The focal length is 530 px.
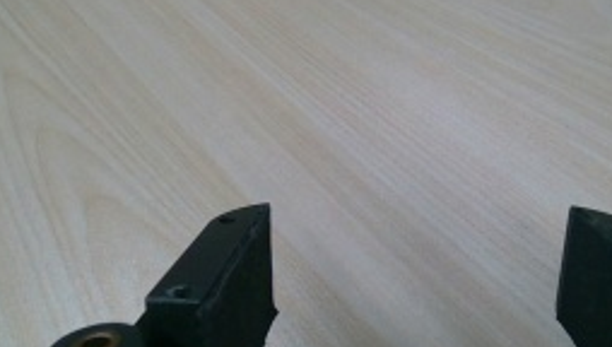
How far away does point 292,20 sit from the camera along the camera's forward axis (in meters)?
0.206

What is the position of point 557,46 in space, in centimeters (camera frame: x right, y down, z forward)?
(8.4, -4.2, 16.9)

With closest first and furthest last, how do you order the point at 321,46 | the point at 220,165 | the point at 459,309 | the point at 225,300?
the point at 225,300 → the point at 459,309 → the point at 220,165 → the point at 321,46

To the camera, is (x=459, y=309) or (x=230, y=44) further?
(x=230, y=44)

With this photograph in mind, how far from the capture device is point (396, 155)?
0.157 m

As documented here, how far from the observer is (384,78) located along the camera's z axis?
177mm

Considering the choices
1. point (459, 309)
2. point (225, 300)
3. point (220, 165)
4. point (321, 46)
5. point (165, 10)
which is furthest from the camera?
point (165, 10)

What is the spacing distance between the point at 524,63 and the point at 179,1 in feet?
0.466

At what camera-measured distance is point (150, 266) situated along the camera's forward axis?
0.500 ft

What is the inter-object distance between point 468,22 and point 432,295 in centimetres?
10.5

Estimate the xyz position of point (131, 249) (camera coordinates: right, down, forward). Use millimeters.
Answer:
(-50, 22, 158)

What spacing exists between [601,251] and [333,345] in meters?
0.069

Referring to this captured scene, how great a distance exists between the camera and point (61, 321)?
14.8 cm

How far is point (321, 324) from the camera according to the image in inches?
5.14

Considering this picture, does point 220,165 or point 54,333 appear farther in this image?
point 220,165

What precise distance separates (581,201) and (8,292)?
0.163 meters

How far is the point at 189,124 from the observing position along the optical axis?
0.183 m

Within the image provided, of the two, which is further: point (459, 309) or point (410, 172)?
point (410, 172)

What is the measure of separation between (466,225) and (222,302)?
3.36 inches

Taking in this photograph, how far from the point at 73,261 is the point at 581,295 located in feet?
0.449

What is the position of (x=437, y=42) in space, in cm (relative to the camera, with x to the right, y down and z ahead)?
(4.6, -4.6, 18.2)

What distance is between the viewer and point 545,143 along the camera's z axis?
0.148 meters

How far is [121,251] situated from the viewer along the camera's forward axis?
0.158 meters
